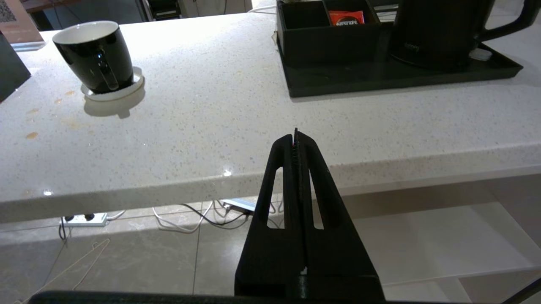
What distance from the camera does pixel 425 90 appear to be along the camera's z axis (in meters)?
0.37

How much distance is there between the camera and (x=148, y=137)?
0.34m

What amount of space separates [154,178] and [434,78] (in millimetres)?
396

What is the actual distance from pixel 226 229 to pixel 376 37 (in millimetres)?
1014

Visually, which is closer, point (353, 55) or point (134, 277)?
point (353, 55)

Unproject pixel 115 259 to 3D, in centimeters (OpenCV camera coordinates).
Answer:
(-66.3, 45.2, 115.8)

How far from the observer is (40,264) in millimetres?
1189

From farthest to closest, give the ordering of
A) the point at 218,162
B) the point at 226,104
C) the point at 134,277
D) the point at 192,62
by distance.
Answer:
the point at 134,277, the point at 192,62, the point at 226,104, the point at 218,162

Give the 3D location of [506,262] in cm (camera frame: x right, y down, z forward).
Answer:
(48.2, 22.3, 55.5)

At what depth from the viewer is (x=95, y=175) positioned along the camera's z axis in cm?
29.5

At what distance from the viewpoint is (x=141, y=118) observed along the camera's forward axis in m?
0.37

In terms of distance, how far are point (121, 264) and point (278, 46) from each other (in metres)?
1.13

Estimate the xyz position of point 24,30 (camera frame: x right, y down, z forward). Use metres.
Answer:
(-0.547, -0.275, 0.606)

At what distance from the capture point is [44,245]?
1247mm

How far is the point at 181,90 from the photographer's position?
16.21 inches

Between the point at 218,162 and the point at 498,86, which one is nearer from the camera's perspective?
the point at 218,162

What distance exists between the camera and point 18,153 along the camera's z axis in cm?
33.0

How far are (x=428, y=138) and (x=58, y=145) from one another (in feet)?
1.45

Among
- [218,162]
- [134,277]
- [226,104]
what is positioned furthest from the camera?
[134,277]

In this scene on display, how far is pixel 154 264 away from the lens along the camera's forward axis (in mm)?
1125

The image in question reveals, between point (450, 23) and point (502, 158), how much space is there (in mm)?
201

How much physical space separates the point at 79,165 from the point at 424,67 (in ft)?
1.57

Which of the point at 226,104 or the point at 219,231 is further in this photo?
the point at 219,231
